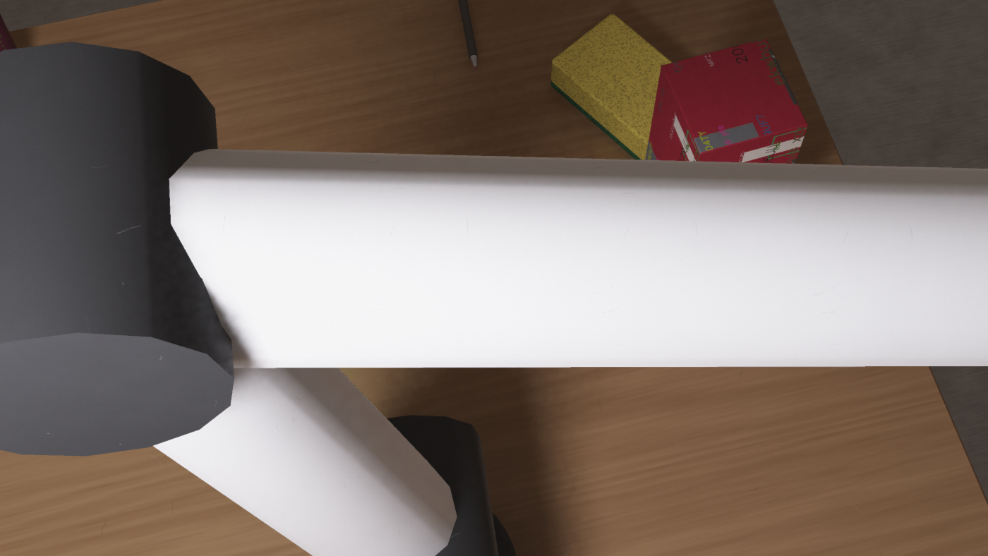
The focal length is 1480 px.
the sponge seen at column 612, row 82 camera depth (cm): 115
estimated depth of pixel column 641, row 135 (cm): 112
camera-to-pixel column 561, row 152 distance (cm): 116
pixel column 590, row 47 camera distance (cm): 116
pixel column 461, row 58 distance to camera (cm): 120
